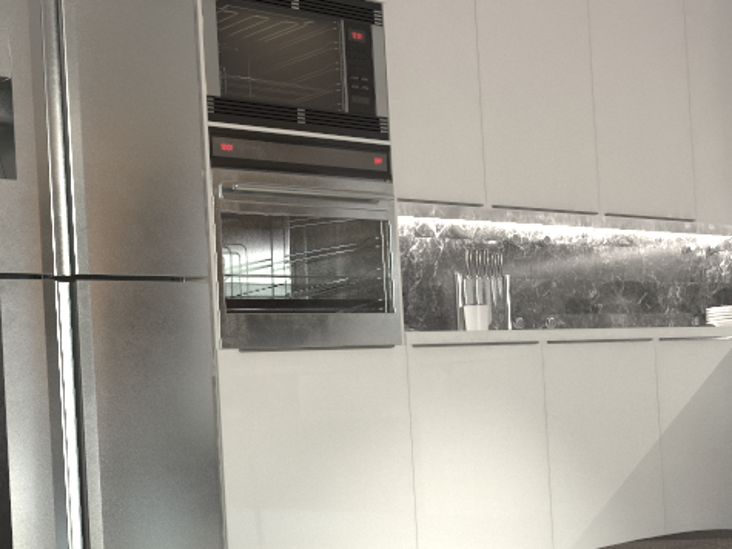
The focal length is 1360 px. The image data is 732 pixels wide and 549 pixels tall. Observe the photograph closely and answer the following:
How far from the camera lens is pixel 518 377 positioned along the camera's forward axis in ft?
15.5

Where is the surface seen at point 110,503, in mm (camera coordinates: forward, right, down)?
(3781, -680, 620)

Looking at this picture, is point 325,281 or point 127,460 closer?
point 127,460

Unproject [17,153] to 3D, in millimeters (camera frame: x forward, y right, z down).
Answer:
(3739, -886, -308)

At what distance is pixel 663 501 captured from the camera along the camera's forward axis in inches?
201

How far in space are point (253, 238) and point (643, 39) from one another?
2.32m

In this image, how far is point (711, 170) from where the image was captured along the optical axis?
5.88m

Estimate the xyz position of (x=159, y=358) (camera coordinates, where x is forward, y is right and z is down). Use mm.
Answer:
(3921, -566, 238)

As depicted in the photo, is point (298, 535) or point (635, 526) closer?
point (298, 535)

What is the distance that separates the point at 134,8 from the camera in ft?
13.1

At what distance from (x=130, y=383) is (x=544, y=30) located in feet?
7.71

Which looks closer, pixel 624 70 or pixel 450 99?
pixel 450 99

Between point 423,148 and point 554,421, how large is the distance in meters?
1.08

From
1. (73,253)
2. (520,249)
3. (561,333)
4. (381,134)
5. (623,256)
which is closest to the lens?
(73,253)

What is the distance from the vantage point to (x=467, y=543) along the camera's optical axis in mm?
4512

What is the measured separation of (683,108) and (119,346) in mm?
2965

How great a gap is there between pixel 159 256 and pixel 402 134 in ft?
4.00

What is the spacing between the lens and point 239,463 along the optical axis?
13.2ft

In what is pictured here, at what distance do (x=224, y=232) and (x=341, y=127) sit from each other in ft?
1.85

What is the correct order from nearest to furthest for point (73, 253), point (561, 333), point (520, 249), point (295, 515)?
point (73, 253), point (295, 515), point (561, 333), point (520, 249)

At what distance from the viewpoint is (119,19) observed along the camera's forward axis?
13.0 feet

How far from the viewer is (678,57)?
5.81m

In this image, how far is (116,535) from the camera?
3781 mm
